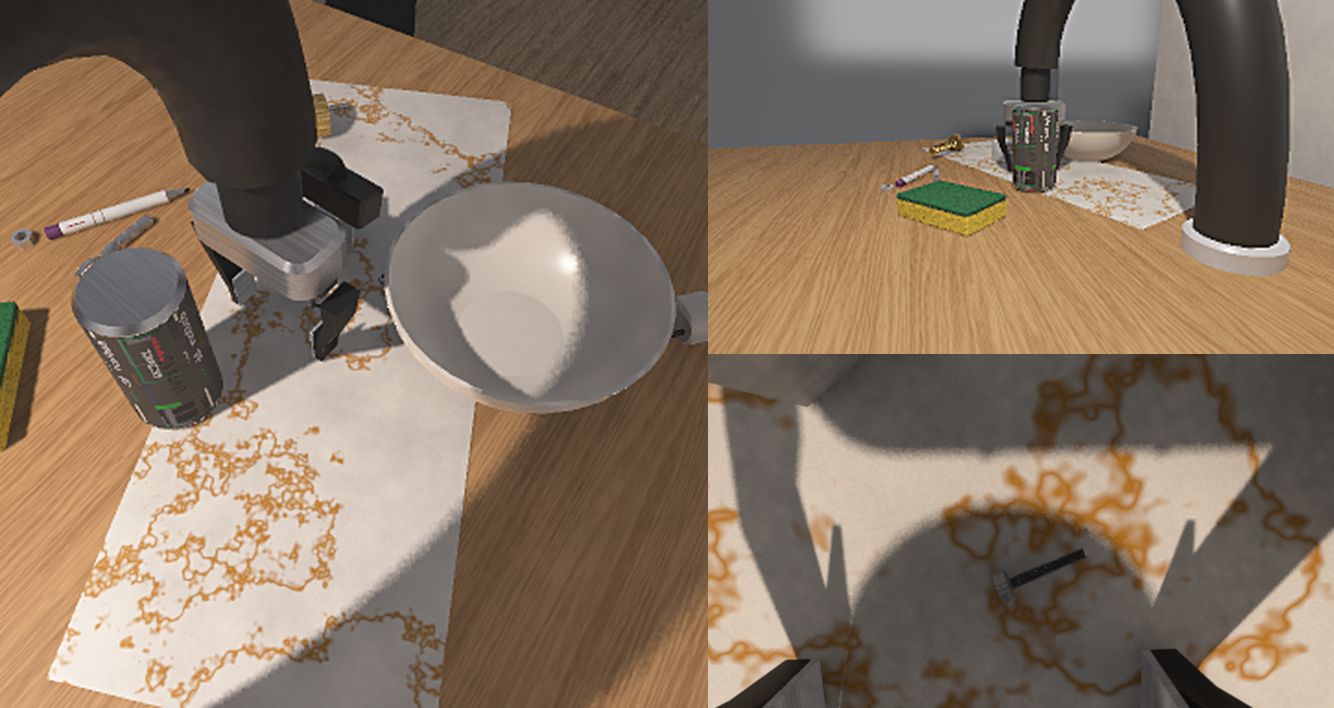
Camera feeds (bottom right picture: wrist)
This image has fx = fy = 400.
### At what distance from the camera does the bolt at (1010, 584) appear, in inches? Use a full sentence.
The bolt at (1010, 584) is at a depth of 3.5 inches.

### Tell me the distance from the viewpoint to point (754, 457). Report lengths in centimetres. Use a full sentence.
The z-distance from the camera to point (754, 457) is 8.9 centimetres.

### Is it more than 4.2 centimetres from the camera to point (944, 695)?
Yes.

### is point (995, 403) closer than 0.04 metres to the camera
No.

